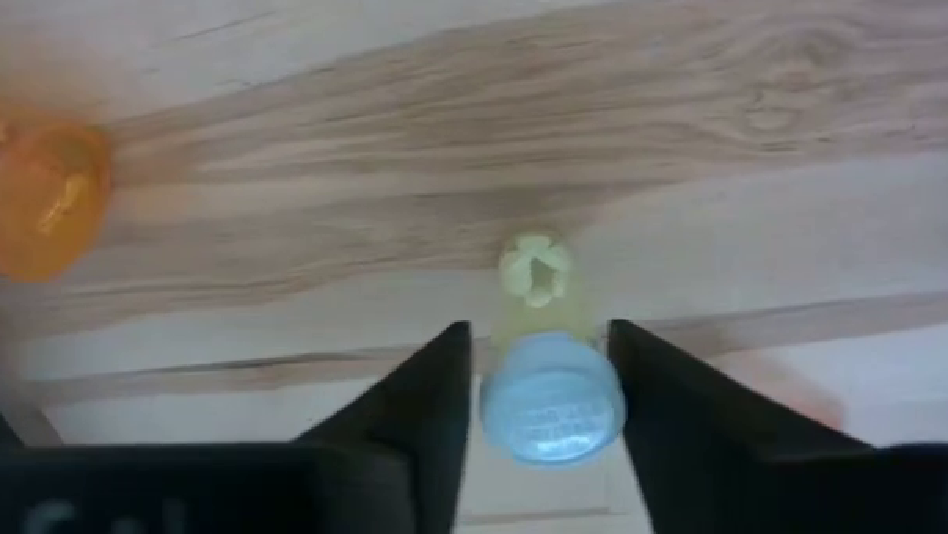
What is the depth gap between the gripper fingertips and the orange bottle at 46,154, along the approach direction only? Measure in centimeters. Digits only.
2.4
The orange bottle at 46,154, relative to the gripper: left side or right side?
left
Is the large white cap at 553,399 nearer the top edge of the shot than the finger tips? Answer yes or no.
No
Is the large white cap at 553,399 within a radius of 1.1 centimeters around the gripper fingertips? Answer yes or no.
No
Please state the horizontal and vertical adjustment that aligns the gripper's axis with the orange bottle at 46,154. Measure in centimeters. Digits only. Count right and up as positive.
-11.7, 3.7
